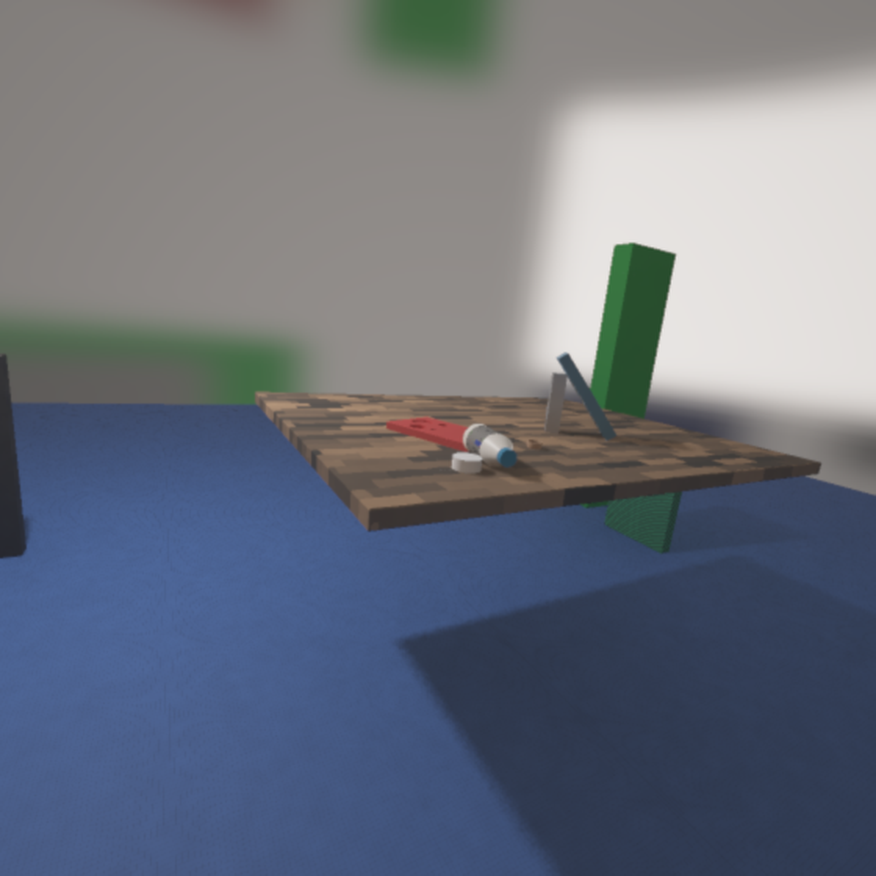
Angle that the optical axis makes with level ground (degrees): 13 deg
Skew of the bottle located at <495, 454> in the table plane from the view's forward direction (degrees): 19 deg
